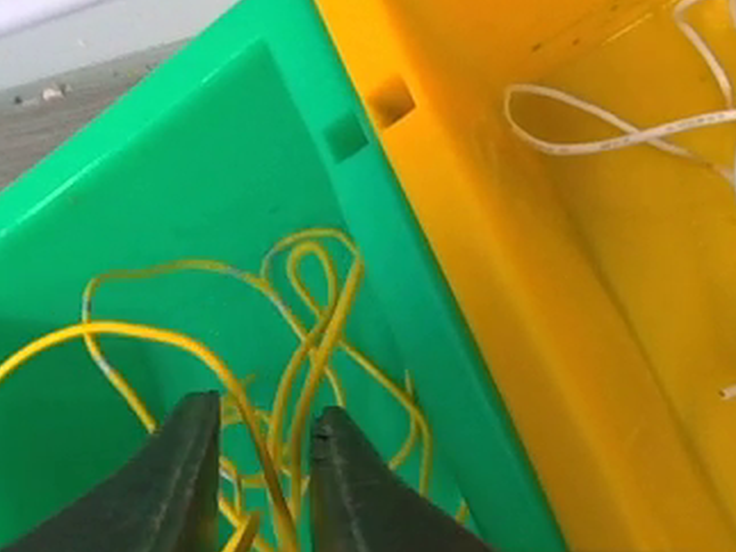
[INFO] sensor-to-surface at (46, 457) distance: 8 inches
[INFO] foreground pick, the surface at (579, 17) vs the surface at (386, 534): The surface at (386, 534)
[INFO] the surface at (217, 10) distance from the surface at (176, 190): 4 inches
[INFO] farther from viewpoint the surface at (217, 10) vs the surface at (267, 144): The surface at (217, 10)
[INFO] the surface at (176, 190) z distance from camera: 7 inches
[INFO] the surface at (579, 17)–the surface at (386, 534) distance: 5 inches
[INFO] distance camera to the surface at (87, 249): 7 inches
